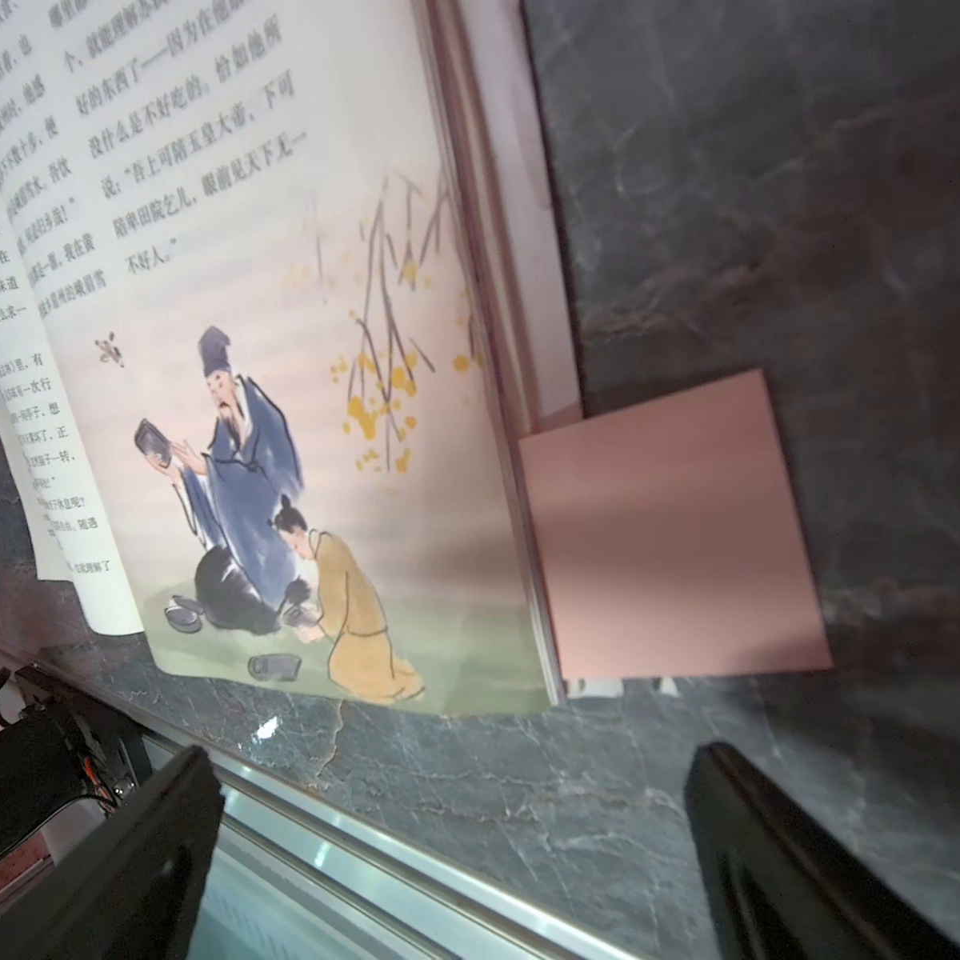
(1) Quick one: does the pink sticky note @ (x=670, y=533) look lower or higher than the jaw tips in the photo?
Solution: Higher.
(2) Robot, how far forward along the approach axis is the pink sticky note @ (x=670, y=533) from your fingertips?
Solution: Approximately 2.6 cm.
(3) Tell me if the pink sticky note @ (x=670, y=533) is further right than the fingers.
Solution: yes
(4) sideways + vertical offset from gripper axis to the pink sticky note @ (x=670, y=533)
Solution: Right: 4.2 cm, up: 3.1 cm.
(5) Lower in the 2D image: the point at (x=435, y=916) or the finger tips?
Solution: The point at (x=435, y=916).
